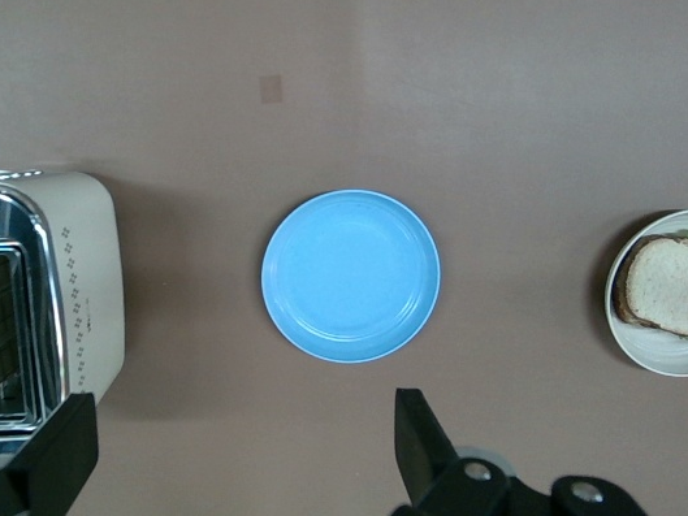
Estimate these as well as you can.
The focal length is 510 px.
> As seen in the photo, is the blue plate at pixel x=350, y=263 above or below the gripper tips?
above
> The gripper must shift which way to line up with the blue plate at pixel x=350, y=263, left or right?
right
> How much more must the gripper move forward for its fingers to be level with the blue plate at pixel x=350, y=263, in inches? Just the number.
16.0
